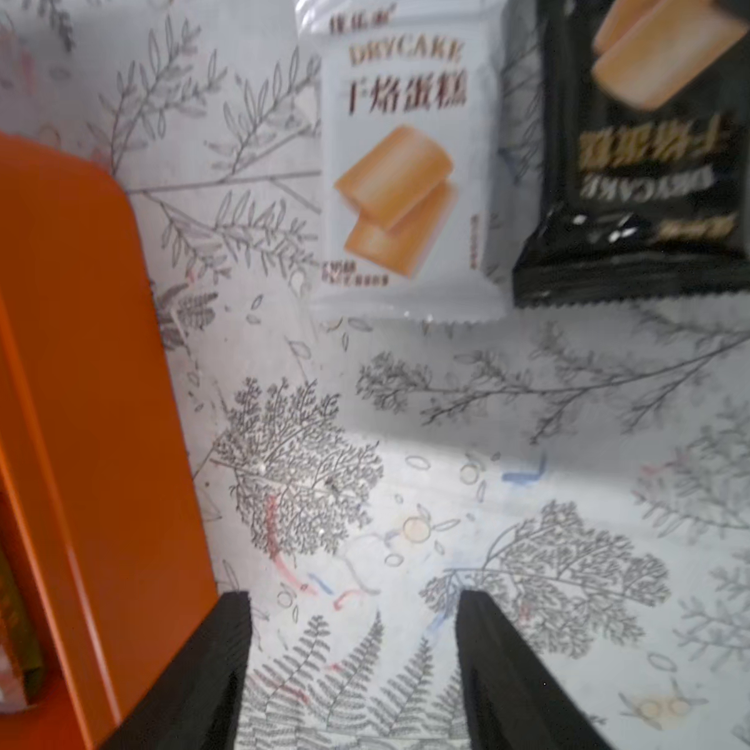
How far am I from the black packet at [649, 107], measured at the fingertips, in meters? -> 0.125 m.
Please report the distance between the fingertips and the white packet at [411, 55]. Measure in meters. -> 0.122 m.
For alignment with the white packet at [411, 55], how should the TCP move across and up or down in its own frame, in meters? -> Right 0.013 m, up 0.107 m.
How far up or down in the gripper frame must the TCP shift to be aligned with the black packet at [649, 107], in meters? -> Up 0.096 m.
